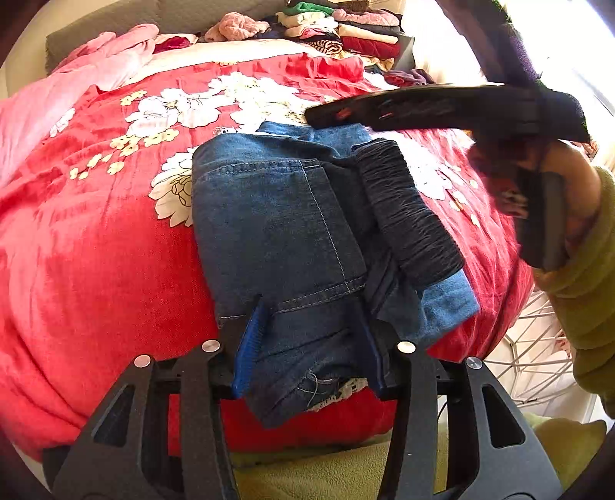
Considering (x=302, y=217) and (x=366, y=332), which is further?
(x=302, y=217)

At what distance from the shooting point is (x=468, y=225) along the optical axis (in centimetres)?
21.4

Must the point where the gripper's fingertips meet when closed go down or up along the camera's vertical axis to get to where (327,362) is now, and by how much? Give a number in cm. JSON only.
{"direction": "down", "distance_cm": 2.0}

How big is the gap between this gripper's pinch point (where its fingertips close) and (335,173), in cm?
8.6

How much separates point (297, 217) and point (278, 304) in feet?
0.164

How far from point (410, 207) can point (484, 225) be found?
0.605ft

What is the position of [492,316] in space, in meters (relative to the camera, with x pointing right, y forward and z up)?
(0.185, 0.174, -0.071)

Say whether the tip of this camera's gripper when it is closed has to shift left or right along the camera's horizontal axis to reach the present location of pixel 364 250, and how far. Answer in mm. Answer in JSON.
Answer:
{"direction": "right", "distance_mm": 32}

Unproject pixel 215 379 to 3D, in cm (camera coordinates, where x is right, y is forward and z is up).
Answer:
(-2.9, 6.3, -4.3)

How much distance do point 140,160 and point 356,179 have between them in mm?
215

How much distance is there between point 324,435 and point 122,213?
0.720ft

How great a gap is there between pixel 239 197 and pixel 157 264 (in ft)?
0.232

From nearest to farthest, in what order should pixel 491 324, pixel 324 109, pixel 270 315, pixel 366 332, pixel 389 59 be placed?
pixel 366 332
pixel 270 315
pixel 324 109
pixel 491 324
pixel 389 59

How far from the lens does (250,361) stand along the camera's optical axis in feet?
0.260

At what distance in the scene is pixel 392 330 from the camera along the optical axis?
0.285 ft

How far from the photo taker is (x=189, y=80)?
311mm

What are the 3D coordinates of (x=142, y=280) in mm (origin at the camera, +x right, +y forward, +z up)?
(-107, 125, -23)

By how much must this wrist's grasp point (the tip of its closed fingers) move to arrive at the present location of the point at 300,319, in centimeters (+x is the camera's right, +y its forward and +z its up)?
(-0.3, -2.1, -0.1)

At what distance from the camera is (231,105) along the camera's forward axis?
274 mm

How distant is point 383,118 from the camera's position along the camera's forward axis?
0.290ft

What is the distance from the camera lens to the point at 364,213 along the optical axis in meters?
0.136

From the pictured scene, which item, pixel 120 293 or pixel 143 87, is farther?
pixel 143 87

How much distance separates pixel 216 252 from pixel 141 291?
61mm

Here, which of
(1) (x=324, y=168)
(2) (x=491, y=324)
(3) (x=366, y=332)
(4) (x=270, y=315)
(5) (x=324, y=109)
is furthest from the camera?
(2) (x=491, y=324)

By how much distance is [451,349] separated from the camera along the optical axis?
154 millimetres

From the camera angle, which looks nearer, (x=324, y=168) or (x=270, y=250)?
(x=270, y=250)

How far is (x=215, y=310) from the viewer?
0.116 m
